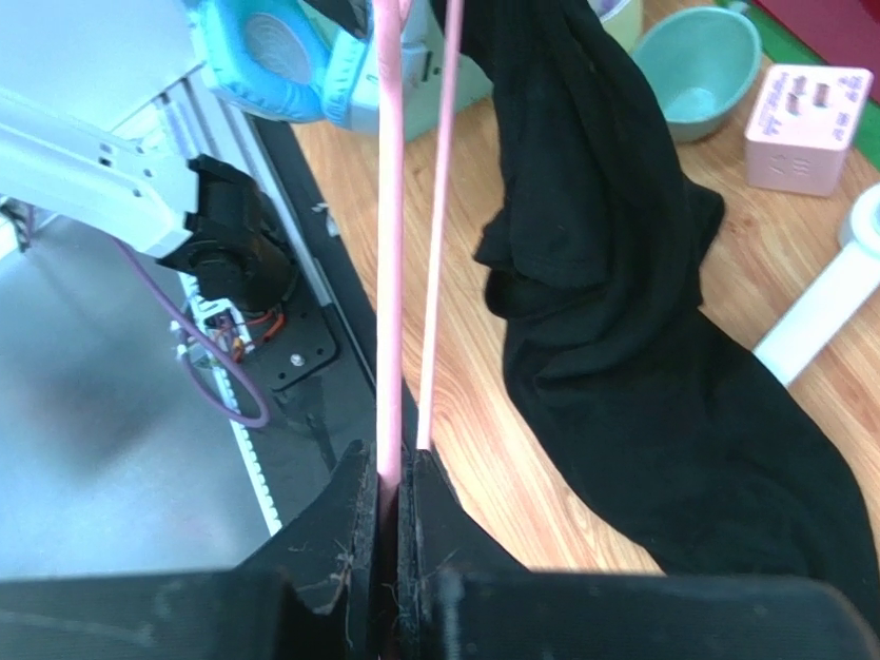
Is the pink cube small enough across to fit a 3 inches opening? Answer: Yep
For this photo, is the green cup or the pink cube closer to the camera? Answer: The pink cube
